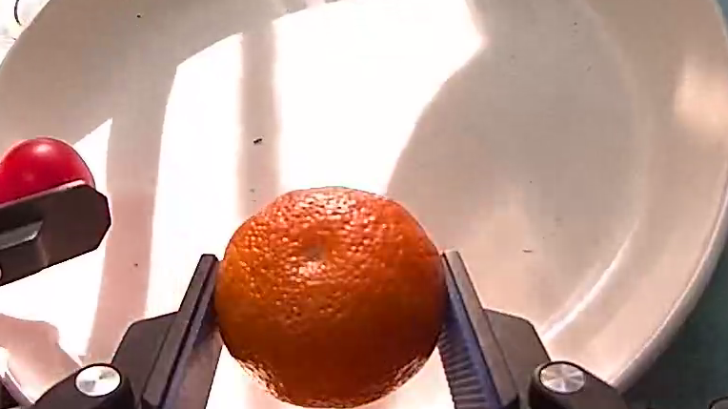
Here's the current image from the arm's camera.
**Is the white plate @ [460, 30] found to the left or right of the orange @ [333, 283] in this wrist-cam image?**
Right.

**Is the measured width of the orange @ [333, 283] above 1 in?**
Yes.

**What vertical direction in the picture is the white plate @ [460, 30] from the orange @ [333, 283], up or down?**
Up.

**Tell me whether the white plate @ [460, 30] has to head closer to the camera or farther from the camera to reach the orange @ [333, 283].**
Closer.

